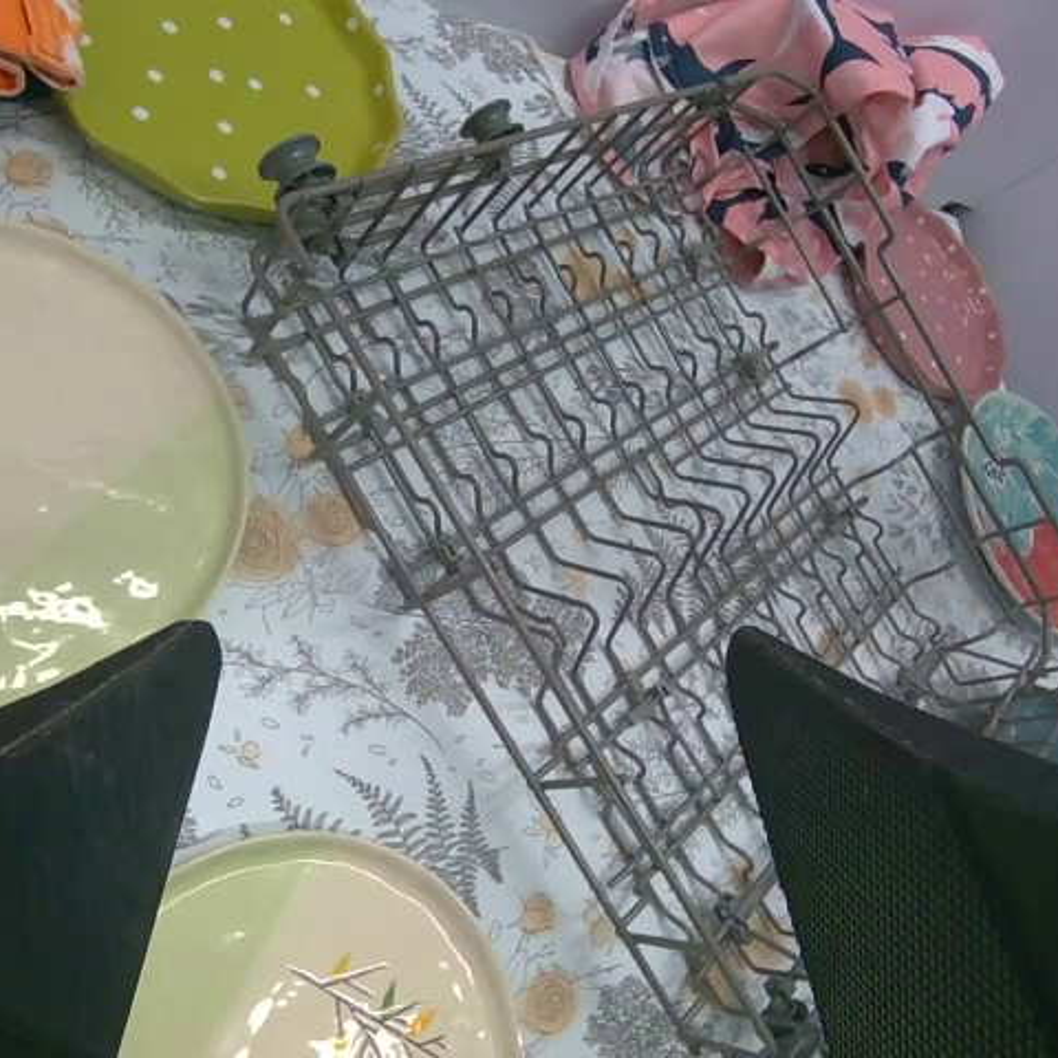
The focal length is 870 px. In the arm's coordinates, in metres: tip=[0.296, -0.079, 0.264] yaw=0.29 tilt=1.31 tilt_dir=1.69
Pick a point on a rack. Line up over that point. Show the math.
Rack: pixel (596, 450)
Going straight down, the gripper lands at: (153, 776)
Offset right in the picture ≈ 0.225 m
Offset up in the picture ≈ 0.201 m
Picture right, in the arm's axes = (cos(yaw), sin(yaw)) = (cos(0.29), sin(0.29)) = (0.958, 0.286)
Picture up, in the arm's axes = (-sin(yaw), cos(yaw)) = (-0.286, 0.958)
Move = offset right · picture right + offset up · picture up = 0.225 · (0.958, 0.286) + 0.201 · (-0.286, 0.958) = (0.158, 0.257) m
New position = tip + move = (0.296, -0.079) + (0.158, 0.257) = (0.454, 0.178) m
Distance to move = √(0.158² + 0.257²) = 0.302 m
Lined up before the move (within 0.02 m)? 0.302 ≥ 0.02, so no
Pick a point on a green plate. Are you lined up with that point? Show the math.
Green plate: pixel (195, 82)
Going straight down, the gripper lands at: (153, 776)
Offset right in the picture ≈ -0.031 m (measured in the arm's xy plane; from this camera angle, the point appears right of the landing spot)
Offset up in the picture ≈ 0.333 m
Picture right, in the arm's axes = (cos(yaw), sin(yaw)) = (cos(0.29), sin(0.29)) = (0.958, 0.286)
Picture up, in the arm's axes = (-sin(yaw), cos(yaw)) = (-0.286, 0.958)
Move = offset right · picture right + offset up · picture up = -0.031 · (0.958, 0.286) + 0.333 · (-0.286, 0.958) = (-0.125, 0.310) m
New position = tip + move = (0.296, -0.079) + (-0.125, 0.310) = (0.171, 0.231) m
Distance to move = √((-0.125)² + 0.310²) = 0.334 m
Lined up (within 0.02 m)? 0.334 ≥ 0.02, so no
